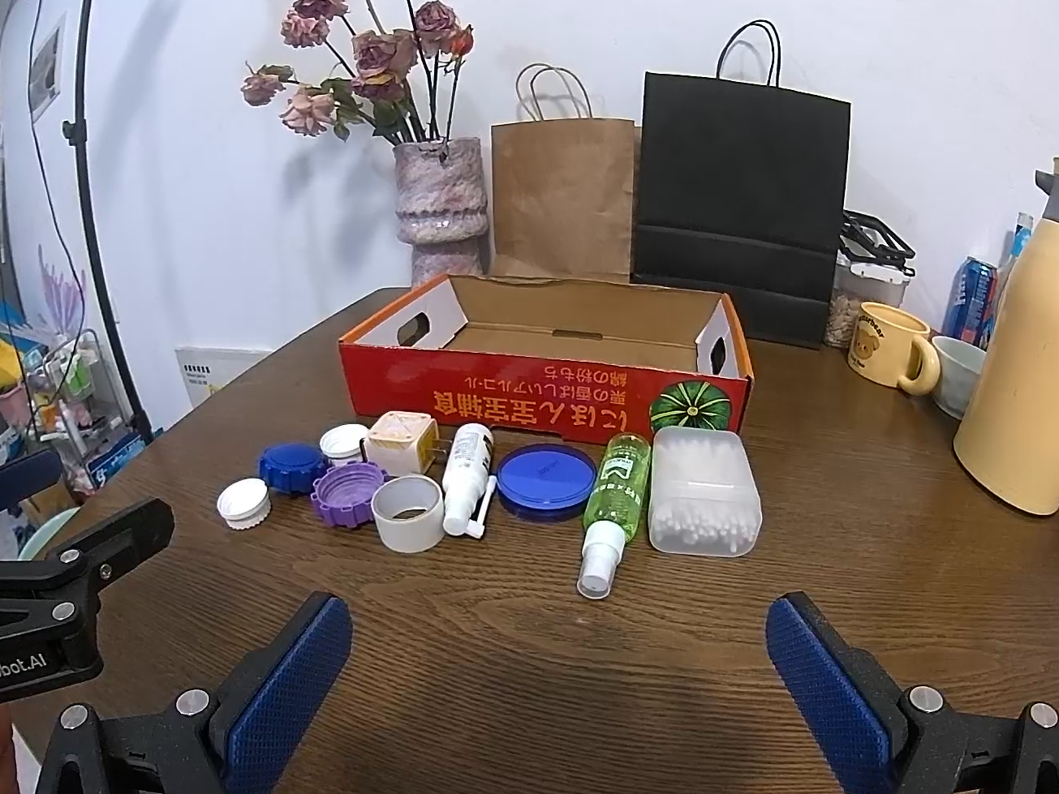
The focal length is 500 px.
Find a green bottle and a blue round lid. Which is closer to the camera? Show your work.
Green bottle: at (614, 508), depth ~ 28.0 cm
Blue round lid: at (542, 482), depth ~ 32.0 cm
Comparison: 28.0 < 32.0
Answer: green bottle
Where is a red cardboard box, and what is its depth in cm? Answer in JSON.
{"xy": [600, 379], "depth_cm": 34.9}
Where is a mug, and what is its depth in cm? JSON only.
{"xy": [889, 339], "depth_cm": 46.5}
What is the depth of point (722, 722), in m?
0.195
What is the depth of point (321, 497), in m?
0.301
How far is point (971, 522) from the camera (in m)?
0.296
